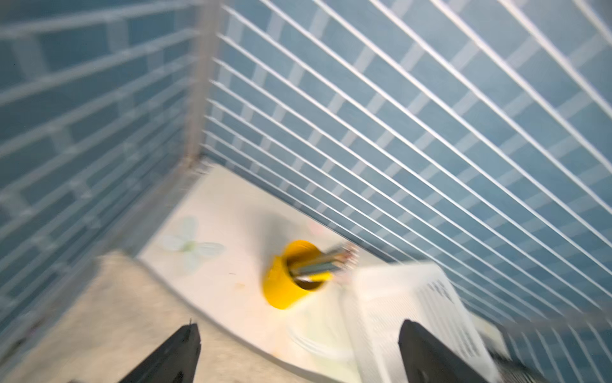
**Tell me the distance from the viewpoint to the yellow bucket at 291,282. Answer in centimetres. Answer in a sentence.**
The image puts the yellow bucket at 291,282 at a depth of 36.1cm.

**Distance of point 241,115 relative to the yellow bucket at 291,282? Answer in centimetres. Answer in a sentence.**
A string stretched from the yellow bucket at 291,282 to point 241,115 would measure 35.0cm.

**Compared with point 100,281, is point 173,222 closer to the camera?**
no

